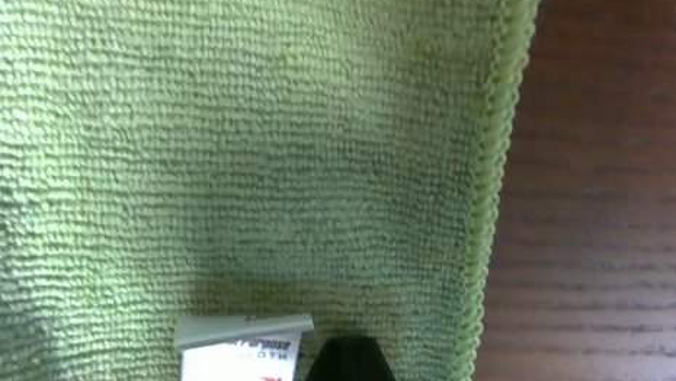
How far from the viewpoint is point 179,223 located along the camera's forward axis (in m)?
0.08

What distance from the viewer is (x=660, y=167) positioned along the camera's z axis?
10.1cm

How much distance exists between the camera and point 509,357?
0.342ft

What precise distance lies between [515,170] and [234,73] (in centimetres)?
5.8

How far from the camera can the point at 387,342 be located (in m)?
0.09

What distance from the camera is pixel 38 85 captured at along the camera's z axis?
0.07m

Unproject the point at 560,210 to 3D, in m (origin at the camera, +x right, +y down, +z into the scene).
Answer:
(0.047, 0.004, 0.099)

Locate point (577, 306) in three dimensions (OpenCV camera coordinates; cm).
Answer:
(5.4, 2.6, 10.5)

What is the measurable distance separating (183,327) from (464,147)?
6.0 centimetres

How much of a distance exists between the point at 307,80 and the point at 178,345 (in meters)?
0.05

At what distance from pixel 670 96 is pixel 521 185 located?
0.04 meters

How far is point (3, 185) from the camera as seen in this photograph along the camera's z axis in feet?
0.25

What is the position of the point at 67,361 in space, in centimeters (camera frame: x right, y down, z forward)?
(-4.8, 3.0, 8.3)

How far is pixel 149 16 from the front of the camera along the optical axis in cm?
7.3

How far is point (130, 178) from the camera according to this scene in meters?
0.08

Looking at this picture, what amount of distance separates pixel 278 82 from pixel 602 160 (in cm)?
7.0

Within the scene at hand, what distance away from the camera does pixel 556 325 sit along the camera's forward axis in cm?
10.5
